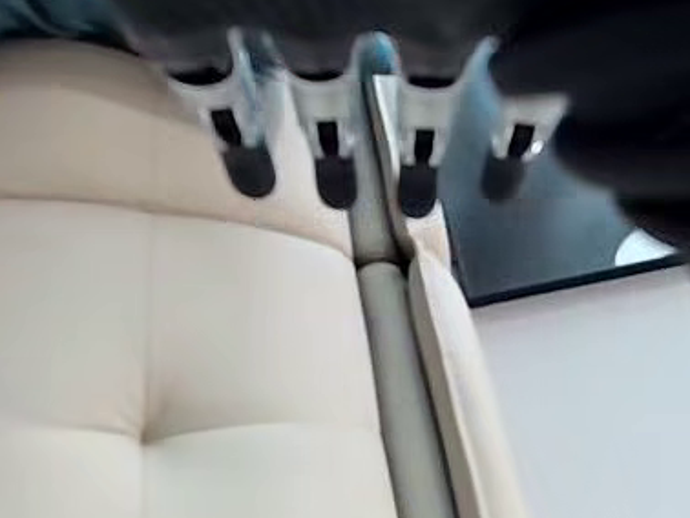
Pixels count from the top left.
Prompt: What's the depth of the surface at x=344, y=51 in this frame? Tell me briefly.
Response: The depth is 8.5 cm.

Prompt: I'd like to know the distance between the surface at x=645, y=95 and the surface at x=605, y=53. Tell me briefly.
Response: Estimated: 0.8 cm.

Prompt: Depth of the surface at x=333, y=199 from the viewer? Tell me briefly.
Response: Around 17.6 cm.

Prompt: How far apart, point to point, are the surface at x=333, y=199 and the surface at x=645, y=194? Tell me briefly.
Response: Roughly 11.5 cm in a straight line.

